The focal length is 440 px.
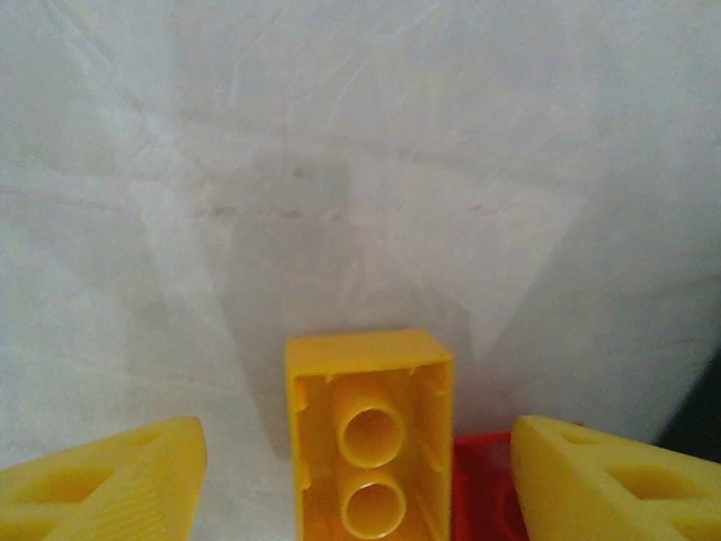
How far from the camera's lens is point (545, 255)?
0.11 meters

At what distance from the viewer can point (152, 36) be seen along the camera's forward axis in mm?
87

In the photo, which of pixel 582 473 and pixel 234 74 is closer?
pixel 582 473

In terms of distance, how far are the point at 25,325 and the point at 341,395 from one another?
0.07 m

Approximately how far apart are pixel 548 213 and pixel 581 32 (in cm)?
4.2

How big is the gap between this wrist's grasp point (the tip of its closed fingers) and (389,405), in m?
0.01

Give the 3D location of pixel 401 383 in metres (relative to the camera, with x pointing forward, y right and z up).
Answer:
(0.097, 0.010, -0.025)

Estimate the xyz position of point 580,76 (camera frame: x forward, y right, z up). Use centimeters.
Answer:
(10.1, 5.3, 4.5)

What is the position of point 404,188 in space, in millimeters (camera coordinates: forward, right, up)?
(99, 11, 19)

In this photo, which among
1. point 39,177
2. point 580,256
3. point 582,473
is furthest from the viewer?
point 580,256

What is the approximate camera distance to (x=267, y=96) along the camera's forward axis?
0.302 ft

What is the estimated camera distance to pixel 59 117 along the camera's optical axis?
8.7cm

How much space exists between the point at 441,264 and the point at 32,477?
0.09m

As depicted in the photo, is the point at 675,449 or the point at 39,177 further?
the point at 675,449

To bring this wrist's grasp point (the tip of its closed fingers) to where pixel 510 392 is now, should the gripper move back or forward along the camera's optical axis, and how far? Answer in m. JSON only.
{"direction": "forward", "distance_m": 0.019}

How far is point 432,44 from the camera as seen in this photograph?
0.313 ft

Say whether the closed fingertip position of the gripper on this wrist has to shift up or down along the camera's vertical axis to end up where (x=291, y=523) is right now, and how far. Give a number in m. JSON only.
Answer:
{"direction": "down", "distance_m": 0.027}

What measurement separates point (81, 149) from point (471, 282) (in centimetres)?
8.9

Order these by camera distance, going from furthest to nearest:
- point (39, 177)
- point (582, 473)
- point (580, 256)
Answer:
point (580, 256)
point (39, 177)
point (582, 473)

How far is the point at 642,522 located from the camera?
5.4 cm

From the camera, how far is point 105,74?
87 mm

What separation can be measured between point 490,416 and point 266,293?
0.210 feet

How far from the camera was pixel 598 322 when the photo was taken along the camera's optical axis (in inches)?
4.42

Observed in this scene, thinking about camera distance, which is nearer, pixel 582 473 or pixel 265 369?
pixel 582 473

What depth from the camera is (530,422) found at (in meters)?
0.09

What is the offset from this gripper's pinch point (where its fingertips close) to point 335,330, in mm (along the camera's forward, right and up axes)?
(9, -5, 22)

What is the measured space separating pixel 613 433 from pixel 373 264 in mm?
82
